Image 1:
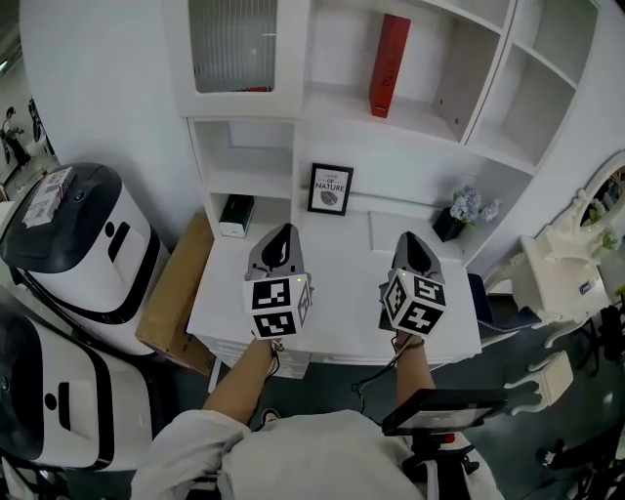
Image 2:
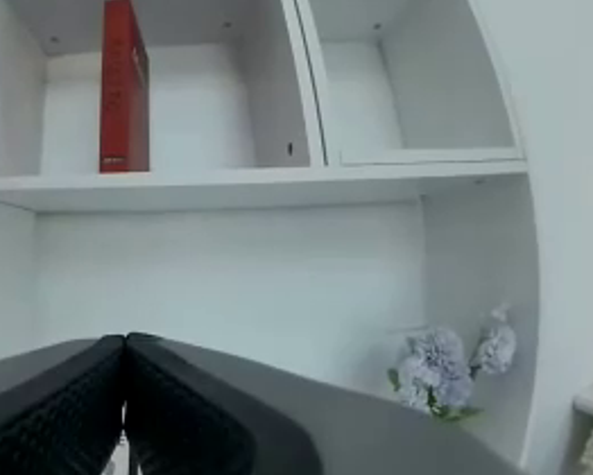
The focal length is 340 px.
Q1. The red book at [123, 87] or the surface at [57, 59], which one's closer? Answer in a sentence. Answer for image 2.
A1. Of the red book at [123, 87] and the surface at [57, 59], the one nearer the lens is the red book at [123, 87].

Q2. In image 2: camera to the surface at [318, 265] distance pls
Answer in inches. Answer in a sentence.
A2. The surface at [318, 265] lies at roughly 24.1 inches from the camera.

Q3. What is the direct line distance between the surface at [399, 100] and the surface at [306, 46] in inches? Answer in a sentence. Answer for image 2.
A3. From the surface at [399, 100] to the surface at [306, 46] it is 13.8 inches.

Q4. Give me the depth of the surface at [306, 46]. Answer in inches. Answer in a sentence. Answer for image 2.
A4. The surface at [306, 46] lies at roughly 14.2 inches from the camera.

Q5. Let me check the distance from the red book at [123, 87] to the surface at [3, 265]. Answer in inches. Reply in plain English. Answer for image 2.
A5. Straight-line distance, the red book at [123, 87] to the surface at [3, 265]: 11.7 inches.

